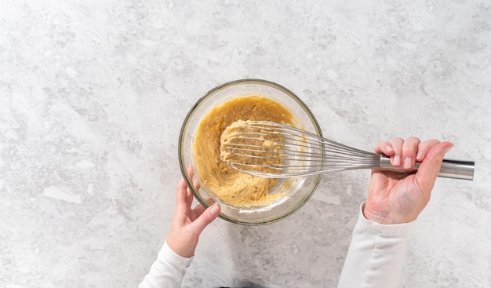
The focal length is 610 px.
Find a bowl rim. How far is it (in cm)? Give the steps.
Location: (201, 102)
Edges: (240, 223), (248, 78)
Size in pixels = sqrt((248 - 240)^2 + (223 - 78)^2) = 145 px
Physical size: about 20.9 cm
Depth = focal length * physical size / size in pixels = 610 * 20.9 / 145 = 87.9 cm
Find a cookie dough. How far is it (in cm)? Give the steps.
Location: (221, 170)
Edges: (227, 203), (242, 96)
Size in pixels = sqrt((242 - 227)^2 + (203 - 96)^2) = 108 px
Physical size: about 16.0 cm
Depth = focal length * physical size / size in pixels = 610 * 16.0 / 108 = 90.4 cm
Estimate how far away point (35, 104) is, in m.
0.961
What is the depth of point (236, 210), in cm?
90.5
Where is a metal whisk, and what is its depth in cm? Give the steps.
Location: (305, 154)
Edges: (223, 144), (472, 173)
Size in pixels = sqrt((472 - 223)^2 + (173 - 144)^2) = 251 px
Physical size: about 36.3 cm
Depth = focal length * physical size / size in pixels = 610 * 36.3 / 251 = 88.2 cm
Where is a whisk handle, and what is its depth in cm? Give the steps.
Location: (444, 170)
Edges: (380, 165), (473, 170)
Size in pixels = sqrt((473 - 380)^2 + (170 - 165)^2) = 93 px
Physical size: about 11.4 cm
Depth = focal length * physical size / size in pixels = 610 * 11.4 / 93 = 74.8 cm
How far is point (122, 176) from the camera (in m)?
0.956
